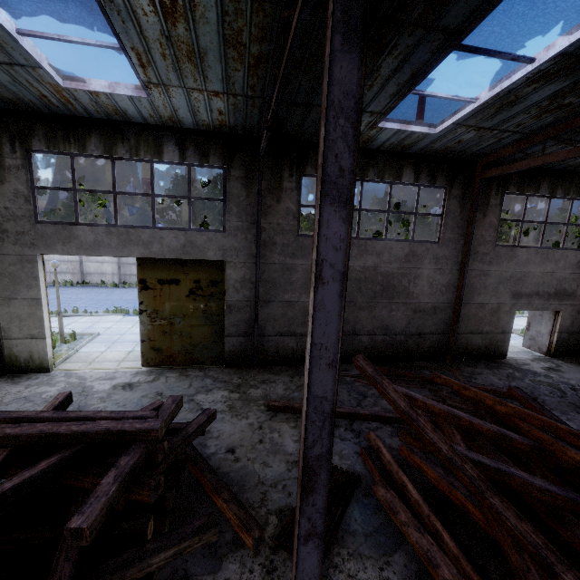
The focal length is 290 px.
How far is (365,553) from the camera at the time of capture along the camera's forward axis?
4.55 metres

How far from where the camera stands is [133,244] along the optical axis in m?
9.23

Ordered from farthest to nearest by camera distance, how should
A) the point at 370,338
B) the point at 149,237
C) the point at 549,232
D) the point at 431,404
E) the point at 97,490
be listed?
the point at 549,232 → the point at 370,338 → the point at 149,237 → the point at 431,404 → the point at 97,490

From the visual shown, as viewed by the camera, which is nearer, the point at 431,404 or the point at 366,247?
the point at 431,404

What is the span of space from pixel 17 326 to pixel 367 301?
11664 millimetres

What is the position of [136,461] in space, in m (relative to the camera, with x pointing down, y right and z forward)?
(2.36, -2.11, 3.99)

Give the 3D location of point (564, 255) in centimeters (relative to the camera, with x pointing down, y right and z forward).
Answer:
(-146, 1148, 1215)

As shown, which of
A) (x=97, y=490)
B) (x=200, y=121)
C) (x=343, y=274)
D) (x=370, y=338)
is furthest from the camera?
(x=370, y=338)

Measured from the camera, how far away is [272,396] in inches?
347

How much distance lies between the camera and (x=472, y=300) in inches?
464

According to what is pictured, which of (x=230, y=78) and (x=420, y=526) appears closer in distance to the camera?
(x=420, y=526)

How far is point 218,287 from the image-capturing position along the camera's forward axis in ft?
33.3

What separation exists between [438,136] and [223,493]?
10806 mm

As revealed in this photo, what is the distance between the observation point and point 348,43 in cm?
184

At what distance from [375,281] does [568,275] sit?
8809 millimetres

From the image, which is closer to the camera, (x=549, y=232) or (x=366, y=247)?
(x=366, y=247)

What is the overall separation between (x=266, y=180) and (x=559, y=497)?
384 inches

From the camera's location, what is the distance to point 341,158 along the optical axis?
1.97 m

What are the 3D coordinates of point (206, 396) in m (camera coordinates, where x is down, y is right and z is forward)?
(3.17, -2.50, 8.64)

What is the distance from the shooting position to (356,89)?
1.91 metres

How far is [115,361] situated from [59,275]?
1882 centimetres

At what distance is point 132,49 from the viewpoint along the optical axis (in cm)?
566

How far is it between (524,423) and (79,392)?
37.0 feet
